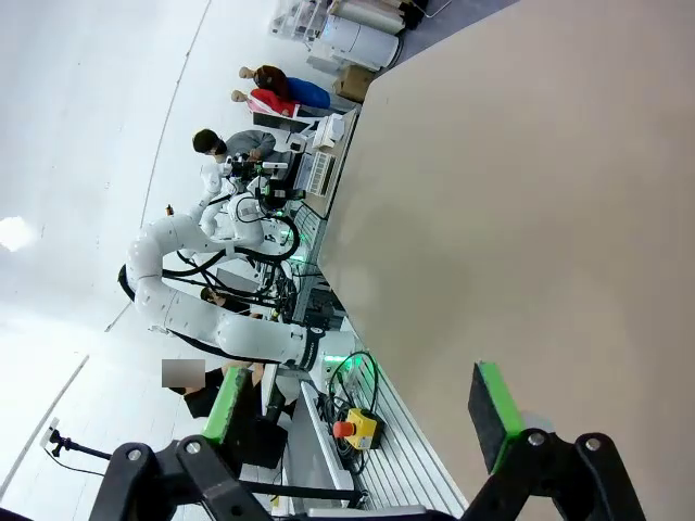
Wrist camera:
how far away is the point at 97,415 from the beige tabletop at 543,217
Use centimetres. I get 360.4 centimetres.
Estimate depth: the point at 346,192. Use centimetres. About 108.0 centimetres.
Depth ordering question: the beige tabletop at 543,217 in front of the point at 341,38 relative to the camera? yes
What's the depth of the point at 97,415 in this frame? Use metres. 2.732 metres.
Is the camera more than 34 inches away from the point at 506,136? no
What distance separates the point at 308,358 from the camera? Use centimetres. Estimated at 108.3 centimetres.
